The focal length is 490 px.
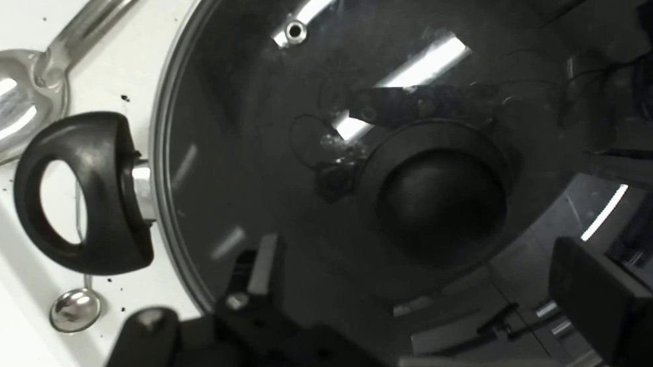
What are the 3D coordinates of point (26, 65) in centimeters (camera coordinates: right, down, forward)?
(-19.5, -7.6, 31.8)

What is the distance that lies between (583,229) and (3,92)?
34.4cm

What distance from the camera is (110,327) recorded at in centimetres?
38.3

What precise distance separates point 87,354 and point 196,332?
32.9 cm

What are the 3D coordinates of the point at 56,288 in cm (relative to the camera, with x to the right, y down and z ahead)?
(-20.7, 8.1, 36.9)

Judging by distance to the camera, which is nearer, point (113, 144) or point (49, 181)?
point (113, 144)

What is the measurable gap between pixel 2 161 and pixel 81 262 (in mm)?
125

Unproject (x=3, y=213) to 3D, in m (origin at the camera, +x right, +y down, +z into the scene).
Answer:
(-0.240, 0.023, 0.360)

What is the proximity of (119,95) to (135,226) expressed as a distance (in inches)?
5.48

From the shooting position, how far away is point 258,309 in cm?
11.3

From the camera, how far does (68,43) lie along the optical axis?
0.333 metres

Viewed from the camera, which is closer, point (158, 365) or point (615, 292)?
point (158, 365)

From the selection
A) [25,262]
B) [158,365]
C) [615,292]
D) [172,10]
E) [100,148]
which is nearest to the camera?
[158,365]

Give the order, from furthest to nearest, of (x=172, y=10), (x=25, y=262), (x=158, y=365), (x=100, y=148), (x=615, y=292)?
(x=25, y=262)
(x=172, y=10)
(x=100, y=148)
(x=615, y=292)
(x=158, y=365)

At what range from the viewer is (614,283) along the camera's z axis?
127mm

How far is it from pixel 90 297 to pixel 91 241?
15.8cm

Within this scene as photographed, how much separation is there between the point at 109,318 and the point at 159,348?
321mm

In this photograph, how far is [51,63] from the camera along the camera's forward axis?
0.330 m

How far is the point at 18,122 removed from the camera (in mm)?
308

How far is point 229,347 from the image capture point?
0.364 ft

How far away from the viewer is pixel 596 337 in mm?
134

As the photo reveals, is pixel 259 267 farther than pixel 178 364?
Yes

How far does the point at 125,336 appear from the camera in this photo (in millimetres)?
102
